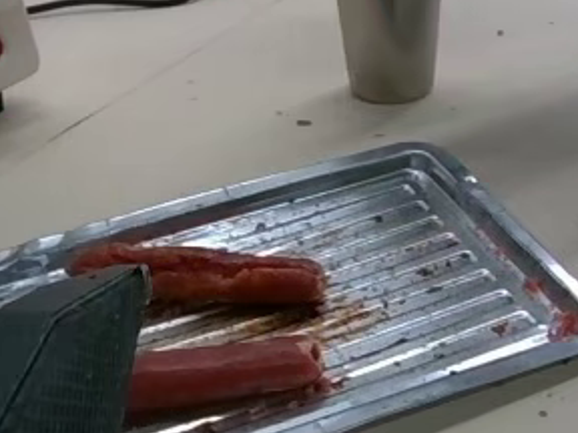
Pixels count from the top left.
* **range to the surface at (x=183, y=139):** 42.3 centimeters
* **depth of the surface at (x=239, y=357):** 24.0 centimeters
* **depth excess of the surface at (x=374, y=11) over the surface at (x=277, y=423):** 17.5 centimeters
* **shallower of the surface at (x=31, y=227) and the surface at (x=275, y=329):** The surface at (x=275, y=329)
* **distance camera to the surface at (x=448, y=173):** 34.1 centimeters
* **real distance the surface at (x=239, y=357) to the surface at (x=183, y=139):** 20.5 centimeters
